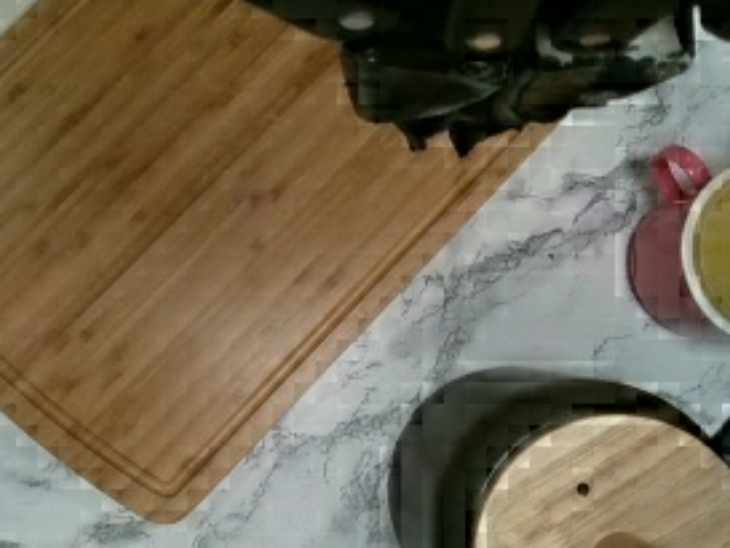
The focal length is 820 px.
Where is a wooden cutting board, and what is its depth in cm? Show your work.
Location: (140, 223)
Edge pixels: (16, 26), (351, 341)
Span in the image = √((351 - 16)² + (341 - 26)²) = 460 px
Real span ≈ 29.7 cm
Depth = focal length · real span / span in the image = 820 · 29.7 / 460 = 52.9 cm
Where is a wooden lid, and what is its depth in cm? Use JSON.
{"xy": [616, 477], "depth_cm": 39.7}
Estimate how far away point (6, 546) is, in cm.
52.1
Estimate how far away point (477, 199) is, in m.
0.547
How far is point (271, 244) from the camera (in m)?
0.531
